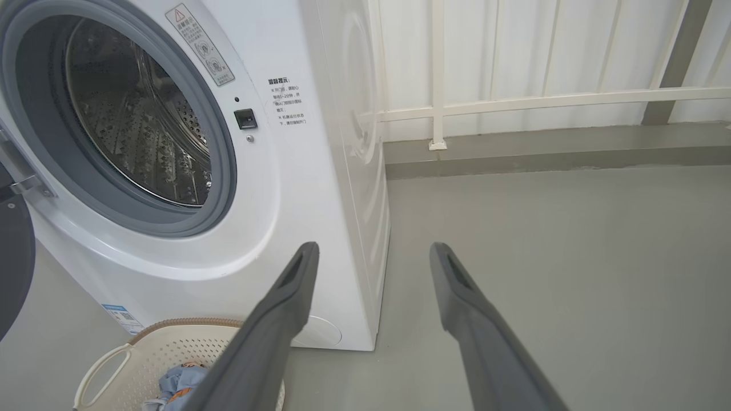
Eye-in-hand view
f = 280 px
The actual distance between the surface at (367, 258) and the white railing @ (542, 99) is close to 35.4 inches.
For the surface at (197, 346) versus the white railing @ (542, 99), the deeper object is the white railing @ (542, 99).
The estimated depth of the surface at (279, 264) from the camera is 16.2 inches.
Measured from the camera, the surface at (504, 87) is 39.6 inches away.
From the viewpoint of this photo, the surface at (307, 146) is 11.7 inches away.
The surface at (548, 168) lies at roughly 38.5 inches from the camera.
Between the surface at (367, 258) and the surface at (570, 156), the one that comes first in depth is the surface at (367, 258).
